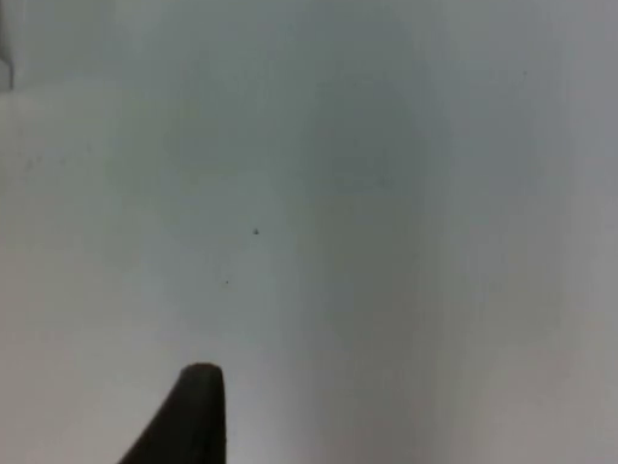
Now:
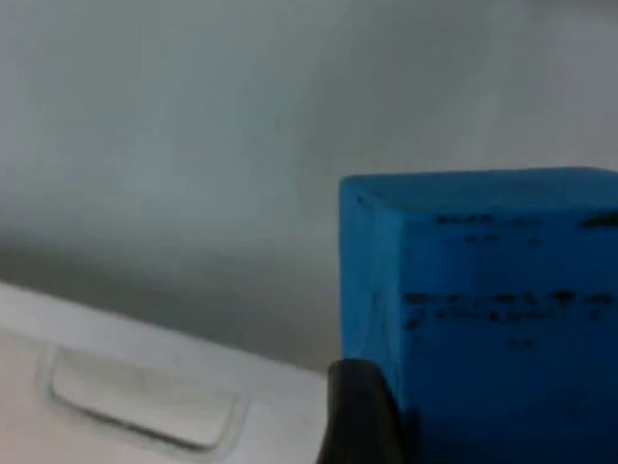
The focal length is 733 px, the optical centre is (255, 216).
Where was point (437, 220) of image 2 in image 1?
moved
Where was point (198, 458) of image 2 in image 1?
out of view
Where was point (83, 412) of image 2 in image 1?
out of view
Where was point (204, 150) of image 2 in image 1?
out of view
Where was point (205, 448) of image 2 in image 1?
out of view
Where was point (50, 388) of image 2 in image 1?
out of view
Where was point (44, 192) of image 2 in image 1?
out of view
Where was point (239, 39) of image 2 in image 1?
out of view
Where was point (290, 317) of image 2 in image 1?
out of view
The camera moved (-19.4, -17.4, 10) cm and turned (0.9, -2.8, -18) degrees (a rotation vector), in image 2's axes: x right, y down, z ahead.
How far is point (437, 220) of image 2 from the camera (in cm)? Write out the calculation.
In image 1: it moved, so can't triangulate
Depth by eye ≈ 9.6 cm
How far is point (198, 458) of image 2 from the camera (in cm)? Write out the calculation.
In image 1: out of view, so can't triangulate
Depth by eye ≈ 26.6 cm
